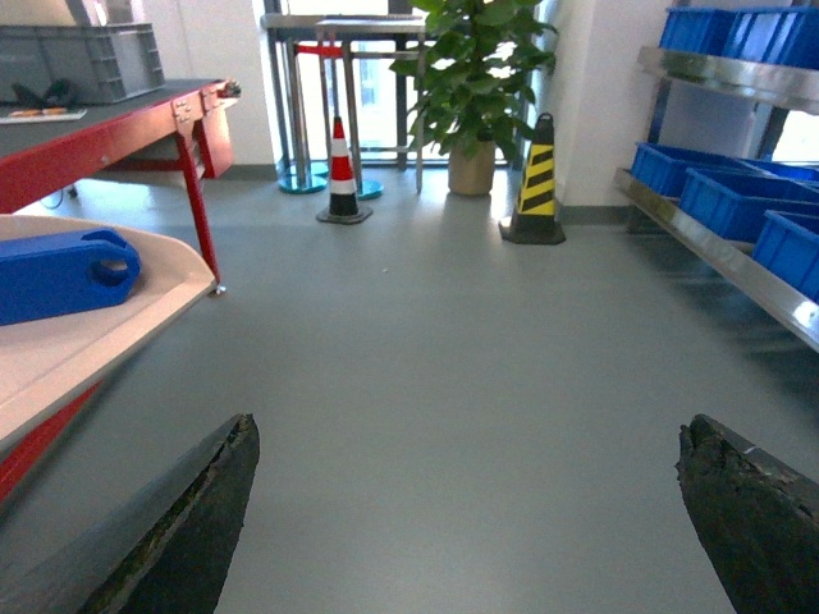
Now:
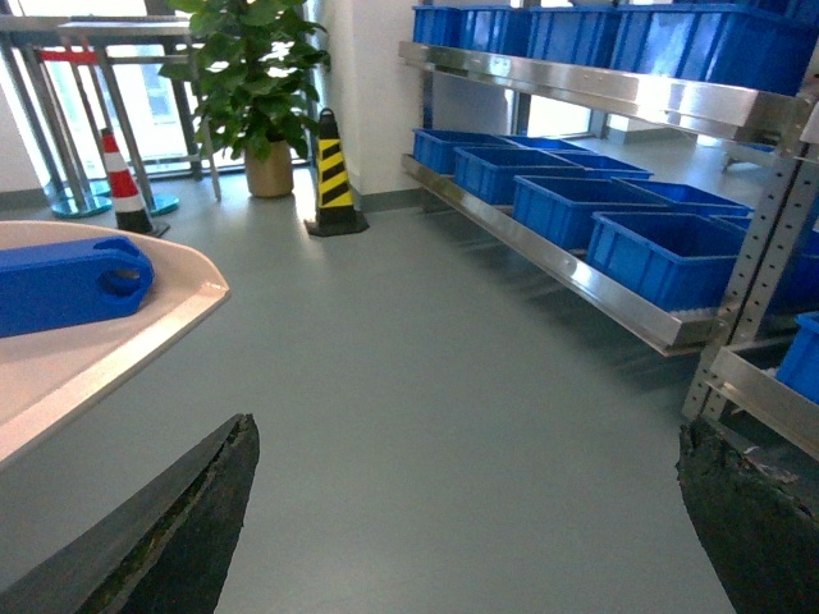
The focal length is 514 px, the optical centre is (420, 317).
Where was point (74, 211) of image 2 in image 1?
[295, 188]
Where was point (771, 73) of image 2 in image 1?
out of view
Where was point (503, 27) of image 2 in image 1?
[793, 33]
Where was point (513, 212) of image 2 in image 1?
[755, 252]
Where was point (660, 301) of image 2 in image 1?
out of view
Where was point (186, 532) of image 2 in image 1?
on the gripper
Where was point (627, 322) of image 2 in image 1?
out of view
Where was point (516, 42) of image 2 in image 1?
[809, 52]
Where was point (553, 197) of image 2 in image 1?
[817, 242]
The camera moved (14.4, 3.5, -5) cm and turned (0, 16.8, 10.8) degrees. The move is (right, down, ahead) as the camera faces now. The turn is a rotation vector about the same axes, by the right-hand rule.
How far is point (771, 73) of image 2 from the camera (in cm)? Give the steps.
Match in image 1: out of view, so can't triangulate
Depth by eye ≈ 112.6 cm
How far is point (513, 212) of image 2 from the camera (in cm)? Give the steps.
Match in image 1: (755, 252)
Lens distortion: small
Without the rotation = (755, 252) rotated by (0, -16.8, -10.8) degrees = (556, 219)
Disparity in x = 556 − 513 = 43 px
Pixels from centre = 556 − 420 = 136 px
Depth = (focal length × move right − pixels from centre × move ahead) ÷ disparity = (514 × 14.4 − 136 × (-5)) ÷ 43 = (7401.6 − (-680)) ÷ 43 = 8081.6 ÷ 43 = 187.9 cm
